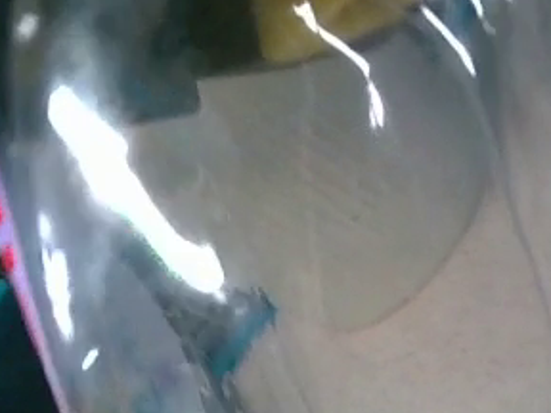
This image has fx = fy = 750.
- closest to lens, the surface at (481, 297) or the surface at (546, 371): The surface at (546, 371).
- the surface at (492, 408) depth (from camera): 16 inches.
- camera range to the surface at (548, 289): 16 inches.
- depth at the surface at (454, 362): 18 inches.
- est. distance the surface at (546, 371) to the surface at (481, 297): 3 inches.
